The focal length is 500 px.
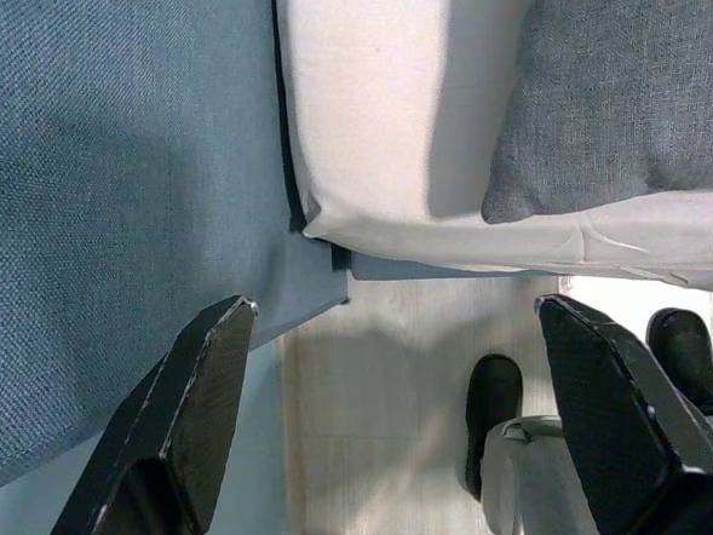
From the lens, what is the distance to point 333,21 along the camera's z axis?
31.7cm

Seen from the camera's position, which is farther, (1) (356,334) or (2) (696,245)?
(1) (356,334)

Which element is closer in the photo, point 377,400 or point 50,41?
point 50,41

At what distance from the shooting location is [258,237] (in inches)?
11.67

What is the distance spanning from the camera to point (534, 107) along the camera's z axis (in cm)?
22.9

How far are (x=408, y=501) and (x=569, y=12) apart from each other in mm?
667

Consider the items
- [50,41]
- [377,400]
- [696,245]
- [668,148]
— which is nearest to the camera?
[50,41]

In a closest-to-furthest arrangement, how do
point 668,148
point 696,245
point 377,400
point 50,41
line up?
point 50,41 → point 668,148 → point 696,245 → point 377,400

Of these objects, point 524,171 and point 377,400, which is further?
point 377,400

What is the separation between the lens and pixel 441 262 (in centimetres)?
33.2

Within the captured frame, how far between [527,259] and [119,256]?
235 mm

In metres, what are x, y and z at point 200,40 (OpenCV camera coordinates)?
(-0.071, -0.104, 0.220)

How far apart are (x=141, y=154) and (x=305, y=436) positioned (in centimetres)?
63.0

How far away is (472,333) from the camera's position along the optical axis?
696 mm

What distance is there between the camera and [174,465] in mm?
69

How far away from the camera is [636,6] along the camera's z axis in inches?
7.64

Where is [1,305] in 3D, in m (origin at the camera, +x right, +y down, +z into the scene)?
(-0.083, 0.009, 0.115)

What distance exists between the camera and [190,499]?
2.91 inches

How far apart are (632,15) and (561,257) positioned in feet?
0.466

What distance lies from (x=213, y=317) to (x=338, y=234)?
24.9 cm

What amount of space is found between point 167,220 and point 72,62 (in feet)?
0.215

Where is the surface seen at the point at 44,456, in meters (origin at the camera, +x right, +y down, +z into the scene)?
(-0.082, 0.050, 0.129)

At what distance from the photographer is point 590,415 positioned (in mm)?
87
